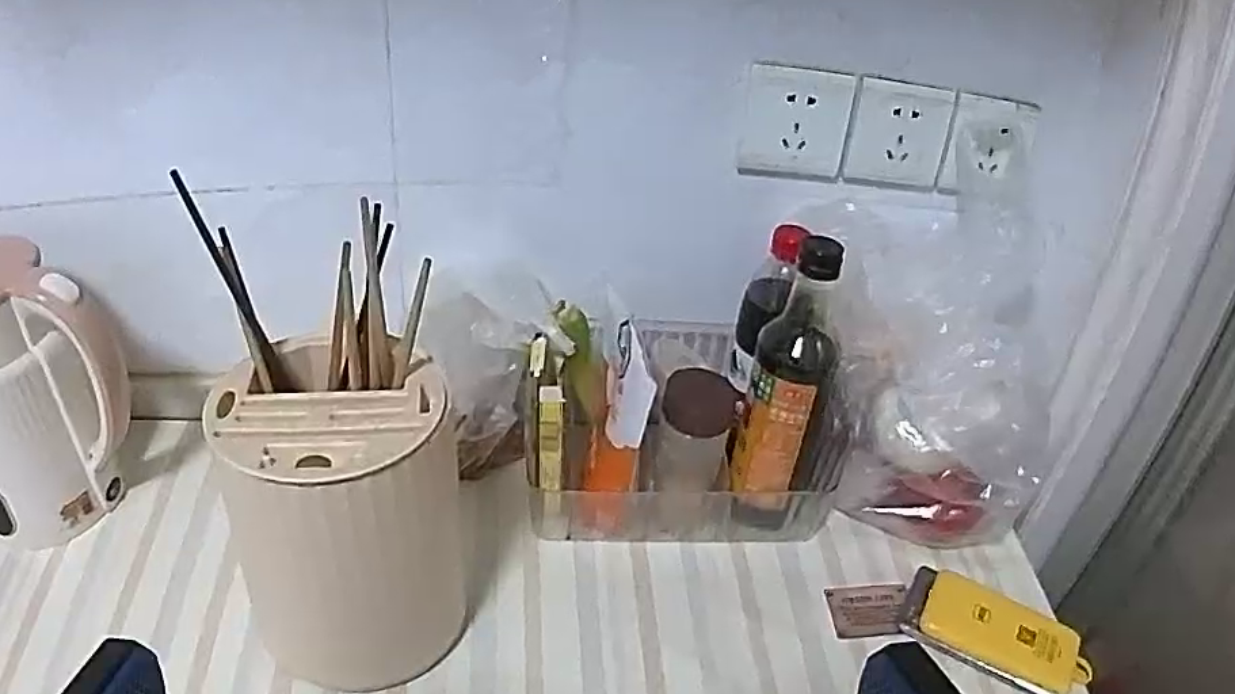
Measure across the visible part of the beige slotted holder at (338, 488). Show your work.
Physical size ≈ 14.0 cm
Edges: (231, 532), (460, 514)
Size in the image = √((460 - 231)² + (532 - 514)²) = 230 px
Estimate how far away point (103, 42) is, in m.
0.56
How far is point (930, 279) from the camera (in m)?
0.65
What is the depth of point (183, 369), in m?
0.76
